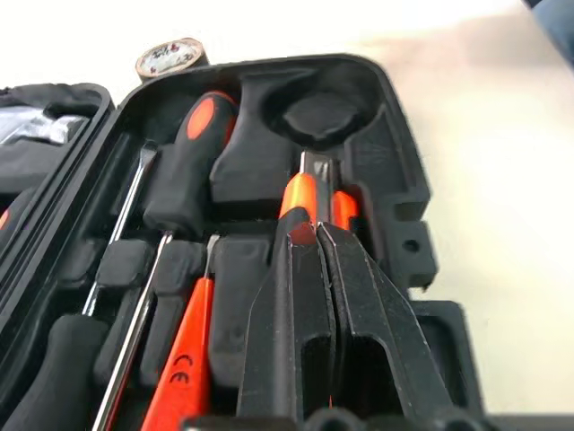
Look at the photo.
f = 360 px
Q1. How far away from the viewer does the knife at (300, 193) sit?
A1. 12.5 centimeters.

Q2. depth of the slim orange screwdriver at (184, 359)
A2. Roughly 10.4 centimeters.

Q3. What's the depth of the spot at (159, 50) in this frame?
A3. 26.5 centimeters from the camera.

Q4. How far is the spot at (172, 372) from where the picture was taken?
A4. Roughly 10.2 centimeters from the viewpoint.

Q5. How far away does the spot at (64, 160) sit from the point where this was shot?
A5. Roughly 16.7 centimeters from the viewpoint.

